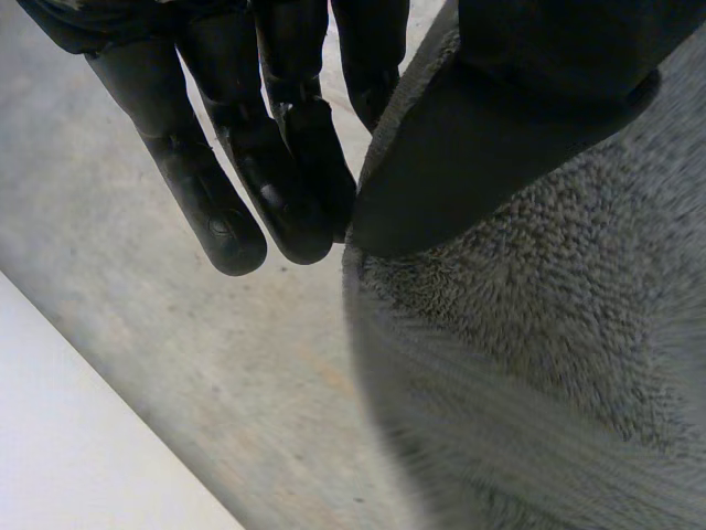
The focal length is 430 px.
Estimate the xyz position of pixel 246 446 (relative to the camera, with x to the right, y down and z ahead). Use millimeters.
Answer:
(-146, 242, 586)

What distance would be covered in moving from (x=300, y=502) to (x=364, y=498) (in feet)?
0.29

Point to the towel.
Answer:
[552,364]

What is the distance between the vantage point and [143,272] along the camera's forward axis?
2.151 ft

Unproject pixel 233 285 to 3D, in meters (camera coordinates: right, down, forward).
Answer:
(-0.174, 0.024, 0.623)

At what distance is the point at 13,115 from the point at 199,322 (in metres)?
0.52

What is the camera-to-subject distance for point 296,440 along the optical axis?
0.57m

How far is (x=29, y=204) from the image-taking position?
715 millimetres

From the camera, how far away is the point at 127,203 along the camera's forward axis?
2.230ft

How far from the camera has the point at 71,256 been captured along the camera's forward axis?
2.245 feet

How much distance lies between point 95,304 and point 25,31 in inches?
20.71

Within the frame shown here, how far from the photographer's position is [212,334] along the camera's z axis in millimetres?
619

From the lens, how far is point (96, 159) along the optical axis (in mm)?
704

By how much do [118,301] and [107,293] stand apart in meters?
0.03

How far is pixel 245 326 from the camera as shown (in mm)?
611

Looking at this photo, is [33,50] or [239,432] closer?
[239,432]
